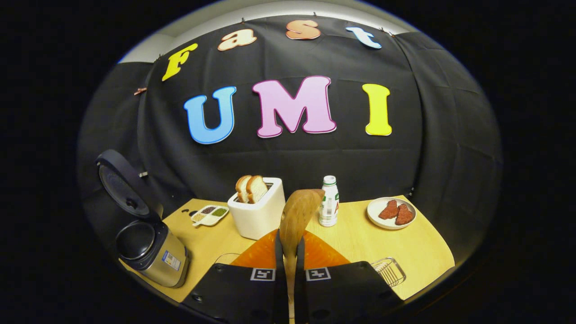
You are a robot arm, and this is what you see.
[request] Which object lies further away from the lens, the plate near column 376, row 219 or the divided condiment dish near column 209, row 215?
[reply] the divided condiment dish
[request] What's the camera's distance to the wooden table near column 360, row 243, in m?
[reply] around 0.351 meters
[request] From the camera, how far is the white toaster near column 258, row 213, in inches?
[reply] around 15.0 inches
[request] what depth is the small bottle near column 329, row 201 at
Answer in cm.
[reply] around 43.2 centimeters
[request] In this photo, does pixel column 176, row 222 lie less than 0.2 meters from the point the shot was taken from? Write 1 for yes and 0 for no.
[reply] 0
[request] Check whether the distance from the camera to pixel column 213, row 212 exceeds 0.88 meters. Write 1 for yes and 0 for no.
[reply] 0
